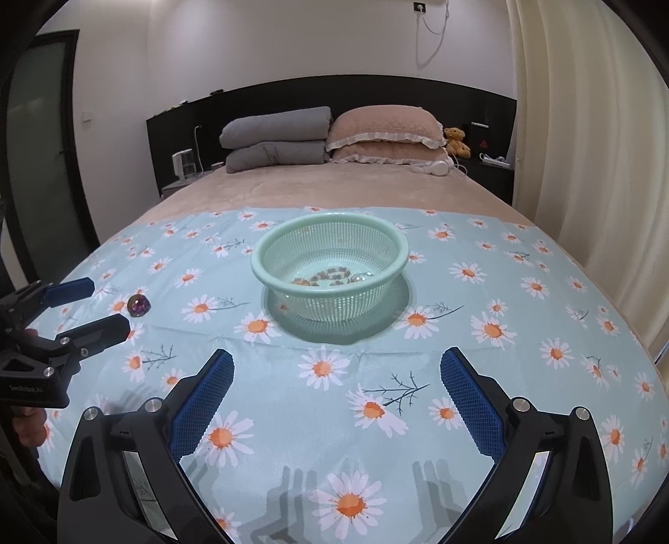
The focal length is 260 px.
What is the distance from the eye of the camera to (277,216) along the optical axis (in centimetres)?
62.4

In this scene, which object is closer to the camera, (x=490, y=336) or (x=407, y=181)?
(x=490, y=336)

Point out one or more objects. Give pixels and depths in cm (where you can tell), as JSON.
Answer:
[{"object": "small iridescent jewel", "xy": [139, 304], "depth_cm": 33.4}, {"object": "daisy-print cloth", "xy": [502, 377], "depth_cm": 22.6}, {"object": "mint green mesh basket", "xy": [268, 247]}, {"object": "beaded bracelet", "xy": [322, 277]}, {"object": "small appliance", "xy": [184, 163], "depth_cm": 149.8}]

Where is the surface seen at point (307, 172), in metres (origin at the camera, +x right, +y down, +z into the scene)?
(-0.119, -0.487, 1.115)

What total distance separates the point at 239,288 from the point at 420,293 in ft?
0.898

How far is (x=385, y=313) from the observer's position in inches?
12.91

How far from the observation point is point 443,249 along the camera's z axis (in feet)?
1.500

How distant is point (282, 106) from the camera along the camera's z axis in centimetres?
147.2

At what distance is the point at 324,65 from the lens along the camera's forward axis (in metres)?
1.323

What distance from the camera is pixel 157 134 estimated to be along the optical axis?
1.596 meters

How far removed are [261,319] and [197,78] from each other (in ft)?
7.144

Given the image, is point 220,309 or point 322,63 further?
point 322,63

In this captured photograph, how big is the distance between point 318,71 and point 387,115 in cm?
67.9

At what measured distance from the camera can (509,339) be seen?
0.865 ft

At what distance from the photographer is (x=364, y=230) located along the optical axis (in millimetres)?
408

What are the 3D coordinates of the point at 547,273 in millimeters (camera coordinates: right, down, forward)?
(430, -9, 382)

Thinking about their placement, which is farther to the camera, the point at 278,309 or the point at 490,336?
the point at 278,309

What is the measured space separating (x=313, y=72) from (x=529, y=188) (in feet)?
5.218
